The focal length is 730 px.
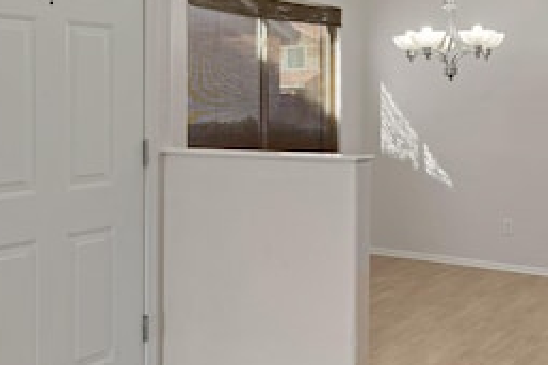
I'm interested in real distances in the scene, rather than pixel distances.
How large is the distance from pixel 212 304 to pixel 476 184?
11.6ft

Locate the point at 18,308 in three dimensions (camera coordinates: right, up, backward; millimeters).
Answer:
(-913, -444, -2624)

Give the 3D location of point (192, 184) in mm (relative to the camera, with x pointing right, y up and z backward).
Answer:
(-344, -5, -3080)

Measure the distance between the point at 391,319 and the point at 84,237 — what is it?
230 cm

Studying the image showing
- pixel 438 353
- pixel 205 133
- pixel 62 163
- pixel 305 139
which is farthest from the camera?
pixel 305 139

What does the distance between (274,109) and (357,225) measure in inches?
125

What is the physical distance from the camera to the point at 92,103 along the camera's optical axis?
9.24 feet

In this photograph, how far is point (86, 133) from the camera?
280 cm

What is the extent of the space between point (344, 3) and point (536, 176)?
220 cm

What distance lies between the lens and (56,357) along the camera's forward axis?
2.76 m

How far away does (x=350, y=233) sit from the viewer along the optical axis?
8.64 feet

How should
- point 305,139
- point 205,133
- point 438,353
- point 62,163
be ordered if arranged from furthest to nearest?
point 305,139 > point 205,133 > point 438,353 > point 62,163

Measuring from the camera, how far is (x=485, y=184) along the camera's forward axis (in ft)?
19.4

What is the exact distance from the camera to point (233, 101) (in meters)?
5.30

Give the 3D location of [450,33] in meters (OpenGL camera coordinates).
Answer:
(1.28, 1.09, -5.20)

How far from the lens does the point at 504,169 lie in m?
5.83

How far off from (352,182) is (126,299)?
1096mm

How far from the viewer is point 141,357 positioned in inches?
123

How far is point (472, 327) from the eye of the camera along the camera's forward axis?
434 cm

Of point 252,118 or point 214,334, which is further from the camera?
point 252,118

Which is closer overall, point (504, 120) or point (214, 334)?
point (214, 334)

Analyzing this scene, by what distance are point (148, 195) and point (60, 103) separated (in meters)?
0.59

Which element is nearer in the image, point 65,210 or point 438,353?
point 65,210
